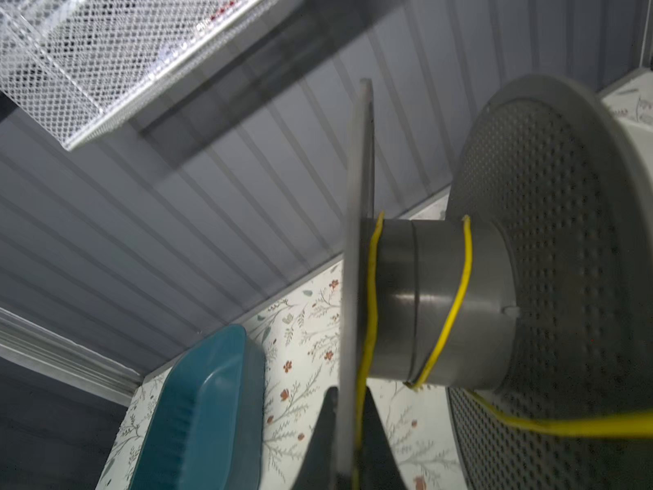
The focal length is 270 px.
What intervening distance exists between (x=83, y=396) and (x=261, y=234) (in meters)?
0.485

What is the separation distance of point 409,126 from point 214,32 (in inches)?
12.23

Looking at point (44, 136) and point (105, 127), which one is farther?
point (44, 136)

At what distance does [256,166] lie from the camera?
1.497ft

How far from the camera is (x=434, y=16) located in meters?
0.373

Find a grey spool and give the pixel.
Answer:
(433, 297)

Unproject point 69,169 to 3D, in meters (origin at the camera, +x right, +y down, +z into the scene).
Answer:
(-0.367, -0.101, 0.426)

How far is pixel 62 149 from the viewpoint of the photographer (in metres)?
0.411

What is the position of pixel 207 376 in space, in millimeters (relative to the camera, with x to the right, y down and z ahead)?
(-205, 215, 499)

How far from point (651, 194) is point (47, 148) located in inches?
23.01

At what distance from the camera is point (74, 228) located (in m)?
0.474

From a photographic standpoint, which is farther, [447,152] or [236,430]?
[447,152]

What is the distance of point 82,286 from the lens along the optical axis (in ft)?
1.753

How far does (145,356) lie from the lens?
0.653 m

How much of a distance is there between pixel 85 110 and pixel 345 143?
31.6 centimetres

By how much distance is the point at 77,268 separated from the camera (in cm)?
51.3

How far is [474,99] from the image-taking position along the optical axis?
0.439 m

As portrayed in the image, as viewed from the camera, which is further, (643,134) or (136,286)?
(136,286)
